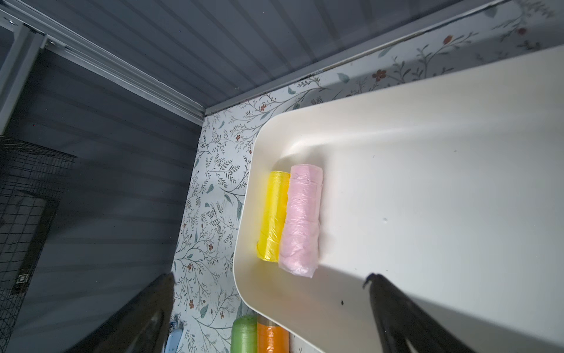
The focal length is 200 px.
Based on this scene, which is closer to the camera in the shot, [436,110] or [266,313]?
[436,110]

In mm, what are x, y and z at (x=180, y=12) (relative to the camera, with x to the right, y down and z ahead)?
(-158, -257, 341)

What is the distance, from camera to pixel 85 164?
0.46 metres

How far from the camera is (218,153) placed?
20.42 inches

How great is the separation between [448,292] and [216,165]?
1.530 ft

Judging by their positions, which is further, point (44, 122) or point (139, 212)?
point (139, 212)

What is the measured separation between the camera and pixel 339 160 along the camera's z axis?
11.78 inches

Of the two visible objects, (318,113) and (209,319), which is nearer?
(318,113)

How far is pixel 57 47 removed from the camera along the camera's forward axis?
0.41 m

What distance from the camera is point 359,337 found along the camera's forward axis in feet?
0.70

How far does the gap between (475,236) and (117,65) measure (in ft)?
2.32

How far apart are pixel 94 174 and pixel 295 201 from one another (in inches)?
19.47

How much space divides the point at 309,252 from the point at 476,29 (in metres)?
0.32

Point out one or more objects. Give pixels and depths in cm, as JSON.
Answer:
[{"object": "yellow roll", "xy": [272, 213], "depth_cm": 30.3}, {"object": "pink roll", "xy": [303, 220], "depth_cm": 26.5}]

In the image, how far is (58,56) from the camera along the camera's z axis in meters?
0.42

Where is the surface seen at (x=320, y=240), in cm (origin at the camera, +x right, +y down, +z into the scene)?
(6.9, 9.2, 28.9)

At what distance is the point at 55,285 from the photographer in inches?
16.61

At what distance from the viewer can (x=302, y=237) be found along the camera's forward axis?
0.849ft
